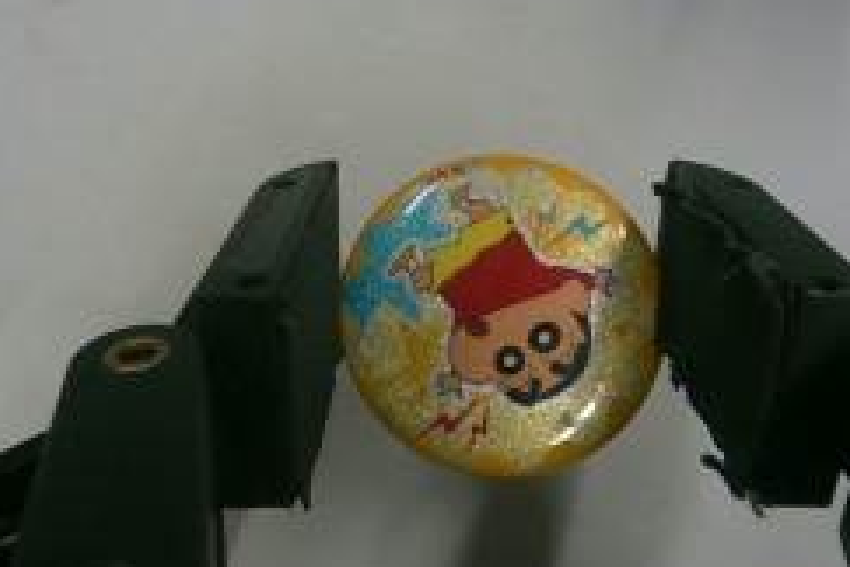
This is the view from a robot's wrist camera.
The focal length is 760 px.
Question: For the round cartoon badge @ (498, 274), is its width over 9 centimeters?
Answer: No.

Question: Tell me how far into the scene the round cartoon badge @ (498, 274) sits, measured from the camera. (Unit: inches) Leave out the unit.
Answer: 3.5

